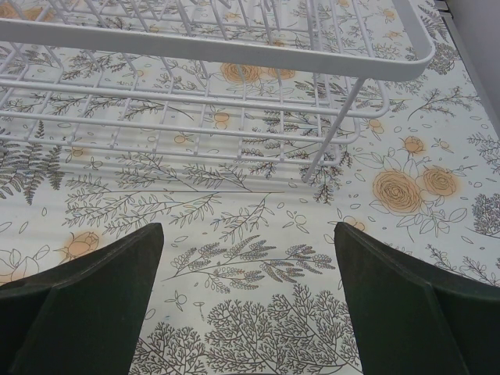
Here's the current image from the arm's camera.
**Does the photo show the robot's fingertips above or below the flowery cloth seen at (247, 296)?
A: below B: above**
B

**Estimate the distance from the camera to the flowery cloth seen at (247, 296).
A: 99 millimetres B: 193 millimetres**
B

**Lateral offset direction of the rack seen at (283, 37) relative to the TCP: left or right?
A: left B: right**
B

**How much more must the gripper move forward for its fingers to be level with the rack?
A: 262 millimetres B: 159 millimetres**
A

